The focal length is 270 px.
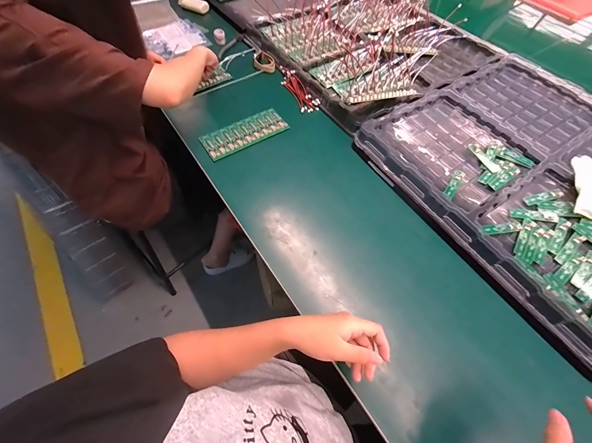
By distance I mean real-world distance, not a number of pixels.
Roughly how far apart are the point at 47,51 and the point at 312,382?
68.5 centimetres

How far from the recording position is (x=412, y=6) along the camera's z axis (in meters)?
0.821

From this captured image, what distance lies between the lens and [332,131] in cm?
62.2

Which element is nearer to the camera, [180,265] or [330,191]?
[330,191]

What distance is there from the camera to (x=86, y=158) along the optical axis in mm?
568

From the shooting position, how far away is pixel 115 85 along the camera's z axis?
44.5 centimetres

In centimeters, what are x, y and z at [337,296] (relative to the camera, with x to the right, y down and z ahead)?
(6.8, 12.4, 43.7)

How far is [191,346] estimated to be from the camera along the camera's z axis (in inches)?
13.98

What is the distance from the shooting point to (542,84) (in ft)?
2.217

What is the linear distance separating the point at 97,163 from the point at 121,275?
25.80 inches

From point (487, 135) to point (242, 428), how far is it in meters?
0.697

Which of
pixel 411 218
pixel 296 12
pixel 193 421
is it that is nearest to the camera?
pixel 193 421

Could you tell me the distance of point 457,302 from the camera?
0.452m

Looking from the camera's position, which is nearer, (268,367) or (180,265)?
(268,367)

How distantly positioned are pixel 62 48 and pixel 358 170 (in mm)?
544

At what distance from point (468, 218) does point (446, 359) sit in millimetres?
234

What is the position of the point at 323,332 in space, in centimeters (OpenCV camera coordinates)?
(3.4, 13.4, 32.1)

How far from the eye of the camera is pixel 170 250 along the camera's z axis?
978 millimetres

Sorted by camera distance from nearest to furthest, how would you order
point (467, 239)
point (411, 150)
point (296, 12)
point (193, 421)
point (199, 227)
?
point (193, 421), point (467, 239), point (411, 150), point (296, 12), point (199, 227)

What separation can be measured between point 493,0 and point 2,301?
292.7 cm

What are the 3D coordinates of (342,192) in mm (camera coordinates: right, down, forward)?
(95, -59, 547)

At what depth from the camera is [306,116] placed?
653mm

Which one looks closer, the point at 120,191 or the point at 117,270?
the point at 120,191
